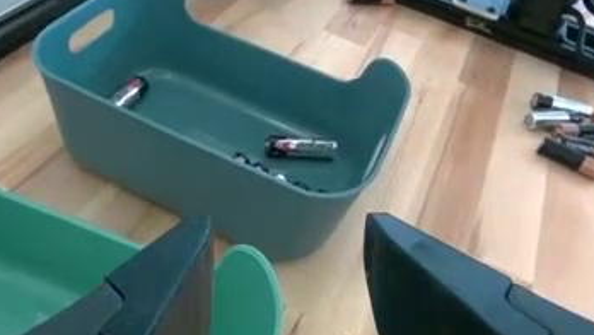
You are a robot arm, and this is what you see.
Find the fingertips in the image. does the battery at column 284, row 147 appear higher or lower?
In the image, the battery at column 284, row 147 appears higher than the fingertips.
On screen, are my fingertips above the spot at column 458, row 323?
Yes.
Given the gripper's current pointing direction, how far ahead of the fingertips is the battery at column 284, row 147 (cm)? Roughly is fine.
Approximately 26cm.
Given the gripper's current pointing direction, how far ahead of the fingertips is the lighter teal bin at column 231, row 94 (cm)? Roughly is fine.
Approximately 31cm.
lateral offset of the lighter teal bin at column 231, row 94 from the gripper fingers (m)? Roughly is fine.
0.02m to the left, more or less.
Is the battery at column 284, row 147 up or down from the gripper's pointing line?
The gripper should go down.
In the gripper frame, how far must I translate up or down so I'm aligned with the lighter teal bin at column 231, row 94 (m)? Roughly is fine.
Shift 0.05m down.
